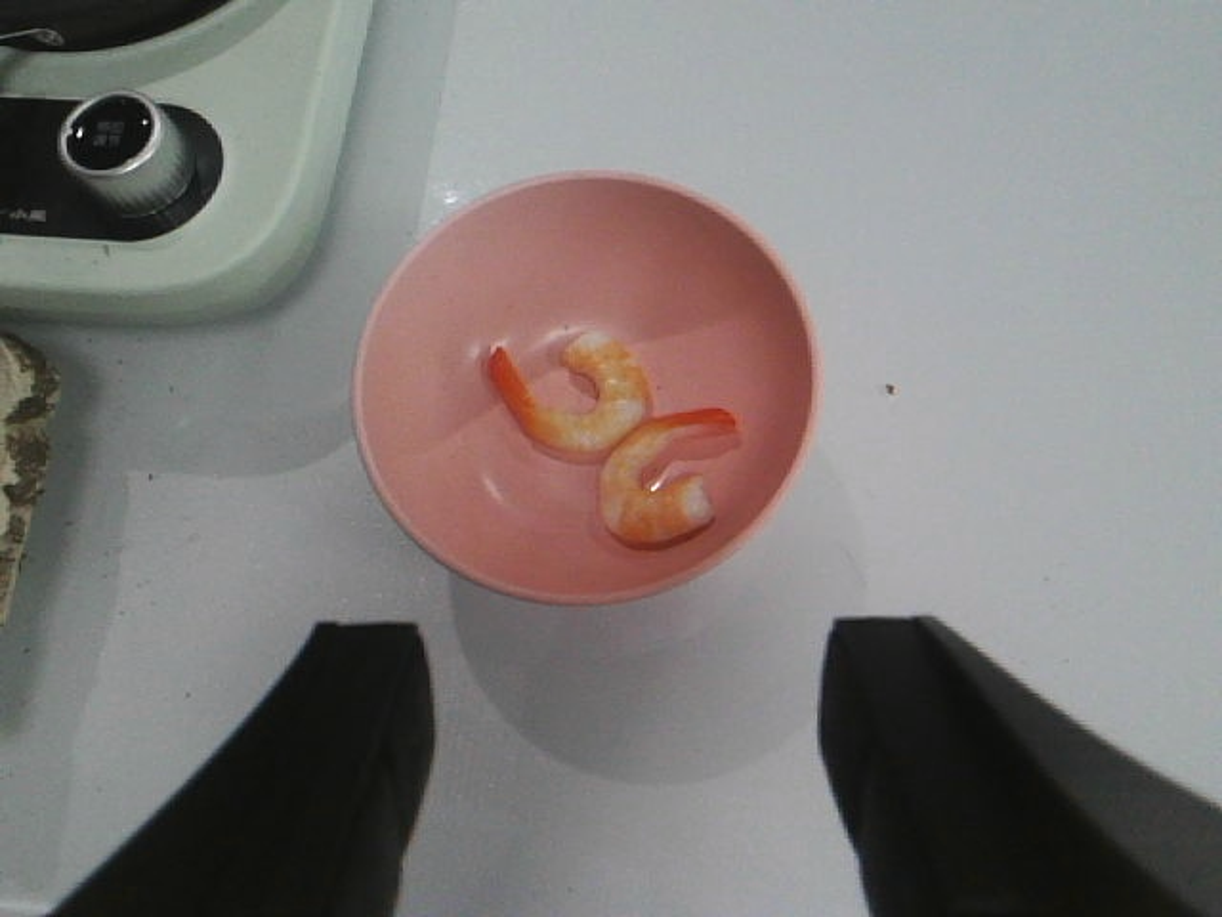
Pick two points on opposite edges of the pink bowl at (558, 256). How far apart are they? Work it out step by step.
Actual size ≈ 13.1 cm
Opposite edges: (386, 288), (784, 487)
Apparent size = √((784 − 386)² + (487 − 288)²) = 445 px
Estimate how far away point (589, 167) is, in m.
0.364
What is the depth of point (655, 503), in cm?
29.6
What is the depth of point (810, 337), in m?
0.269
